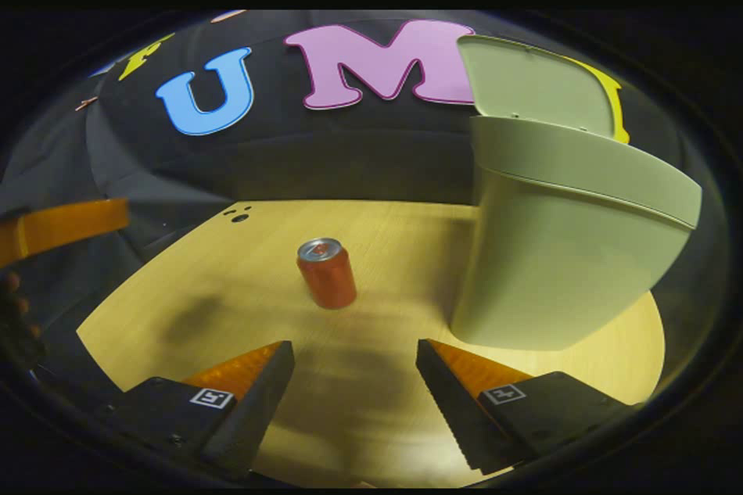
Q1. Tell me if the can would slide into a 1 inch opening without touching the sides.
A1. No

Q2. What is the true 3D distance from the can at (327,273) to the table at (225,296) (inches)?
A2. 8.5 inches

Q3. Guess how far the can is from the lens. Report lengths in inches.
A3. 10.8 inches

